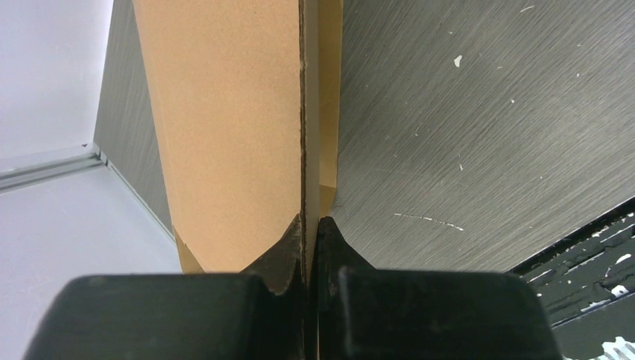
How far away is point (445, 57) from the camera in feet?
1.040

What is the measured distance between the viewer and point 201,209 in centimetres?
28.4

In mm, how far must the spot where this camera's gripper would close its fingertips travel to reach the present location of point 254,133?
90

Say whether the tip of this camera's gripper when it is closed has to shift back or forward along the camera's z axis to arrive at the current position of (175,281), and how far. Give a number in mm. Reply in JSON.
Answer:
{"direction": "back", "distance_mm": 116}

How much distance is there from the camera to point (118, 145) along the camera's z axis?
679 mm

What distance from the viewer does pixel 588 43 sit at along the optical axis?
261 millimetres

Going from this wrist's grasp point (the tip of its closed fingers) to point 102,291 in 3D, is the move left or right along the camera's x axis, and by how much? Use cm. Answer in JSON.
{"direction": "left", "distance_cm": 1.9}

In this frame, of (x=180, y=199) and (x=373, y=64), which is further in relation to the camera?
(x=373, y=64)

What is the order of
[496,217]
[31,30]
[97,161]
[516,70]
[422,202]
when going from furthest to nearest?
[97,161] → [31,30] → [422,202] → [496,217] → [516,70]

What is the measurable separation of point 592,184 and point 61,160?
0.939m

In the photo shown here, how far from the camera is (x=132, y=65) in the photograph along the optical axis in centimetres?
57.2

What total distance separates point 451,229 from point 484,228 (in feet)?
0.115

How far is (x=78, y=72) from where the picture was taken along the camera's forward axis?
24.16 inches

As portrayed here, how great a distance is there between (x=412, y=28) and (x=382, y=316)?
1.143 feet

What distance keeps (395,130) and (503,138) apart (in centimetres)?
10.8

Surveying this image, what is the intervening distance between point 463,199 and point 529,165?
0.232 feet

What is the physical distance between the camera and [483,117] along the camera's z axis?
1.038ft

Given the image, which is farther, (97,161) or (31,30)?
(97,161)

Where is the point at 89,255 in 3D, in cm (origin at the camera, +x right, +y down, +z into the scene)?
(-46.5, 14.9, 65.4)

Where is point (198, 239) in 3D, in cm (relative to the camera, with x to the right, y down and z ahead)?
(-11.2, 5.4, 30.6)

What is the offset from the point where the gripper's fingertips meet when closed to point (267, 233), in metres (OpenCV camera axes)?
(-0.033, 0.020, 0.086)

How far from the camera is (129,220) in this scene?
2.450 feet

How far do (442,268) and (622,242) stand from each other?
0.547 ft

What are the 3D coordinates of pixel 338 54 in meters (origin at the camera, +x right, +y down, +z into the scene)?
(0.024, -0.144, 0.364)

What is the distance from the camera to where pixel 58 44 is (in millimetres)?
554

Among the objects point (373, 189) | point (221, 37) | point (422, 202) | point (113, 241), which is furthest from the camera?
point (113, 241)
